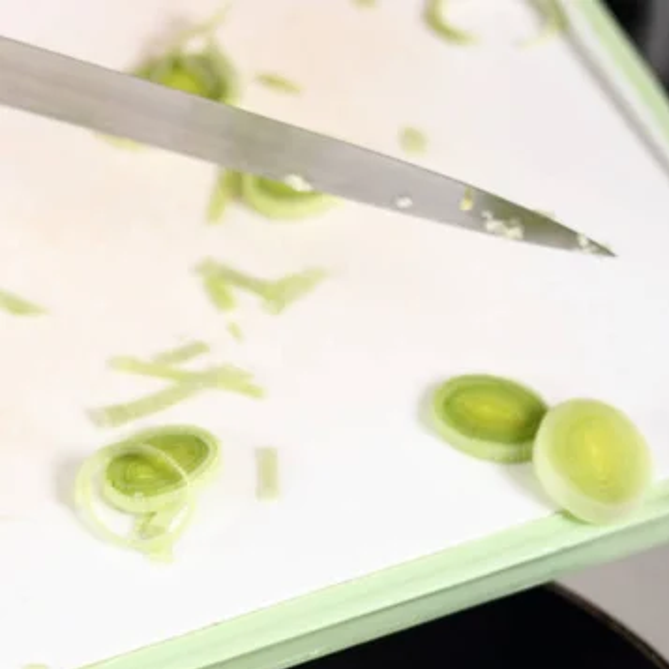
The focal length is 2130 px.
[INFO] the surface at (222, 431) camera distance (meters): 0.488
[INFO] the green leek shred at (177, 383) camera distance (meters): 0.497
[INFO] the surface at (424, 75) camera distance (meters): 0.580
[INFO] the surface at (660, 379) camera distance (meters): 0.520
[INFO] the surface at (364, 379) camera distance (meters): 0.505
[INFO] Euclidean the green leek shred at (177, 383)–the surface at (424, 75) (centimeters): 13.7
